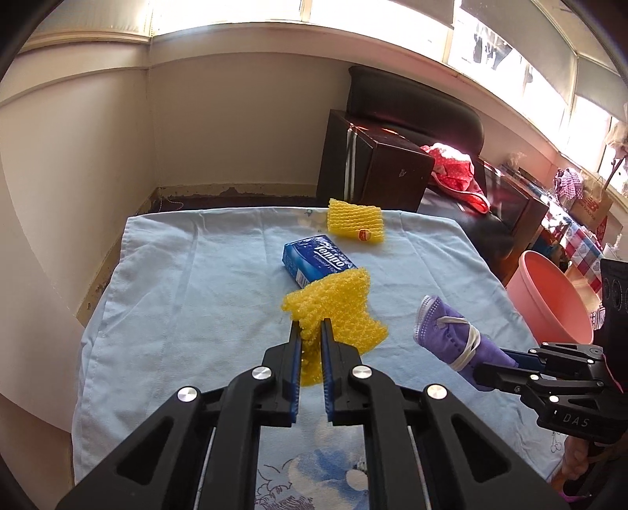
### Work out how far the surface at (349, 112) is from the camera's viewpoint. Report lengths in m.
0.926 meters

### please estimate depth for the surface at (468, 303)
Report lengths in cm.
25.9 centimeters

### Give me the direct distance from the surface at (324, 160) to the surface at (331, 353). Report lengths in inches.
47.5 inches

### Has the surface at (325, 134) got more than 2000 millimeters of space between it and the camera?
no

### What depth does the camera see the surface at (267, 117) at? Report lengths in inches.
40.2 inches

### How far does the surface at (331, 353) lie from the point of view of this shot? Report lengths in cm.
9.1 centimeters

